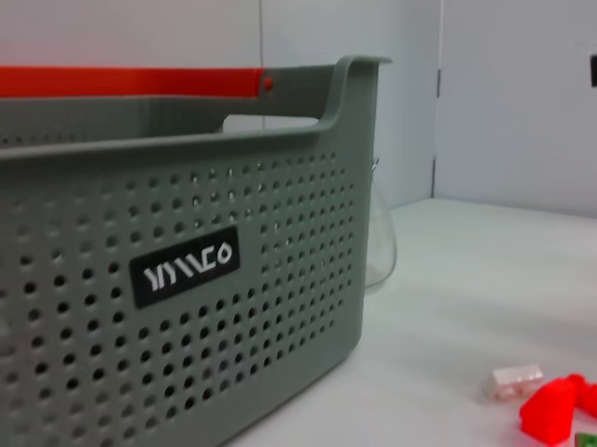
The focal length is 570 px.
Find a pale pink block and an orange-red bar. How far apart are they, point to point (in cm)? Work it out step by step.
Pale pink block: at (516, 380), depth ≈ 33.1 cm
Orange-red bar: at (131, 82), depth ≈ 48.5 cm
Gap across the image ≈ 34.0 cm
Depth gap = 48.5 - 33.1 = 15.4 cm
Distance = √(gap across the image² + depth gap²) = √(34.0² + 15.4²) = 37.3 cm
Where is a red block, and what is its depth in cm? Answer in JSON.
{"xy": [552, 410], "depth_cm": 28.8}
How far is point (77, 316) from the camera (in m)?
0.211
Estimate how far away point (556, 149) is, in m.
0.821
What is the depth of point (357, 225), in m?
0.353
